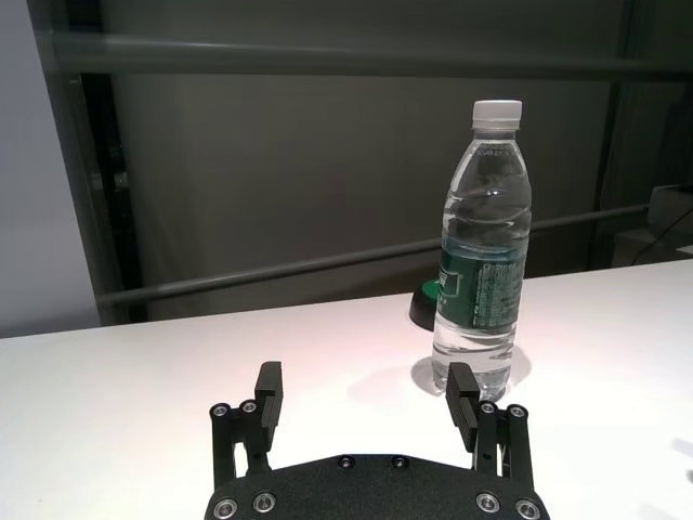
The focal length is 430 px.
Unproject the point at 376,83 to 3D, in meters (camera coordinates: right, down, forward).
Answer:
(0.071, -0.373, 0.900)

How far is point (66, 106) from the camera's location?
1.650ft

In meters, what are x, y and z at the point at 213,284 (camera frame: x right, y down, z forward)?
(-0.214, 0.041, 0.703)

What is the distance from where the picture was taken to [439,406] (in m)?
0.323

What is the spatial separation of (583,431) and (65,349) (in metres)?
0.457

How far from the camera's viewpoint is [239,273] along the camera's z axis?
0.721 metres

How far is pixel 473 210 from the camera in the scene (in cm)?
28.0

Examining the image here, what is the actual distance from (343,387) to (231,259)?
598mm

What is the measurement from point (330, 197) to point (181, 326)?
54.5 cm

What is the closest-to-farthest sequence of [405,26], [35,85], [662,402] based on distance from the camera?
[662,402] → [35,85] → [405,26]

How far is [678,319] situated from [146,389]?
21.14 inches

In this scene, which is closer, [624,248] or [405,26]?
[405,26]

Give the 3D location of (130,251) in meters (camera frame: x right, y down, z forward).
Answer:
(-0.409, -0.015, 0.812)

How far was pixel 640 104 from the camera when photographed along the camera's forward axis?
1260 millimetres

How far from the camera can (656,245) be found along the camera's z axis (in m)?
0.997

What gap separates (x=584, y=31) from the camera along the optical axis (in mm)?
1101

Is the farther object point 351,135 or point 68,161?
point 351,135

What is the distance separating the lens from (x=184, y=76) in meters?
0.752

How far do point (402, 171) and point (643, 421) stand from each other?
765mm

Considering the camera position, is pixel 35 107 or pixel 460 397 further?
pixel 35 107

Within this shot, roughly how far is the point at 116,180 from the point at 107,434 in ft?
1.943

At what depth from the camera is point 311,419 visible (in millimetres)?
312

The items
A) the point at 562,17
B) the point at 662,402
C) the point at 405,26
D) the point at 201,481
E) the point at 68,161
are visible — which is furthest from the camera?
the point at 562,17
